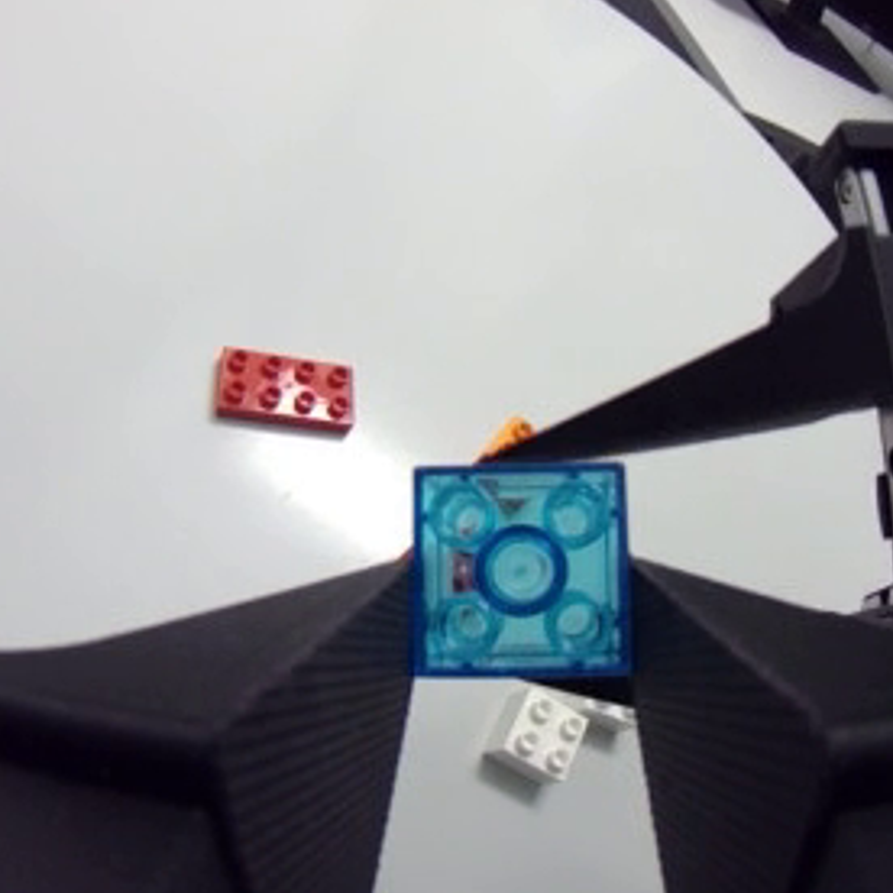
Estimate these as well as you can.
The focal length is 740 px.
I'm about to grab the translucent blue brick. How wide is it in cm?

3.0

